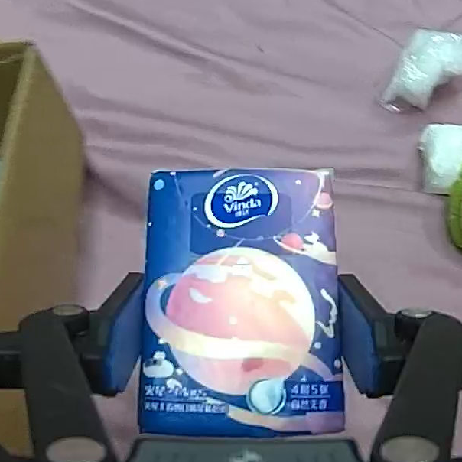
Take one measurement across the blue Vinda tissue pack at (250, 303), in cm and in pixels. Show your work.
Real size ≈ 4.5 cm
Edge pixels: (144, 303), (336, 303)
Apparent size = 336 − 144 = 192 px
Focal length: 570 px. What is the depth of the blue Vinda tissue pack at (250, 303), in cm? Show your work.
Depth = focal length × real size ÷ apparent size = 570 × 4.5 ÷ 192 = 13.4 cm
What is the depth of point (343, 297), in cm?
13.0
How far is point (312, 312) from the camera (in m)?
0.13
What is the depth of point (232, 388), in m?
0.12
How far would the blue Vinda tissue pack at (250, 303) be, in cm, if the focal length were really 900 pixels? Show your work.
Depth = focal length × real size ÷ apparent size = 900 × 4.5 ÷ 192 = 21.1 cm
